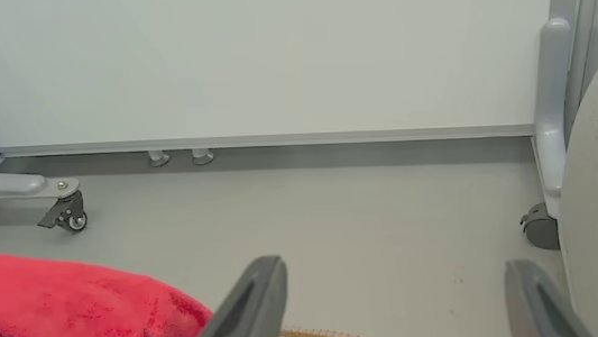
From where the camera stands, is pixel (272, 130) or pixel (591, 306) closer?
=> pixel (591, 306)
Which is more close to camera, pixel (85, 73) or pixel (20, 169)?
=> pixel (85, 73)
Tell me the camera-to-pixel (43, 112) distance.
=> 100.4 cm
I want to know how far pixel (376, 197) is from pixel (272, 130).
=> 20.4 cm
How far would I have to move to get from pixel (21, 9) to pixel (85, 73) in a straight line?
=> 12.1 cm
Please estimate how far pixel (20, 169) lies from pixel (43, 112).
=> 16.9 cm
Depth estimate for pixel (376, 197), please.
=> 86.2 cm
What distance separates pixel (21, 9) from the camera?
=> 89.8 cm
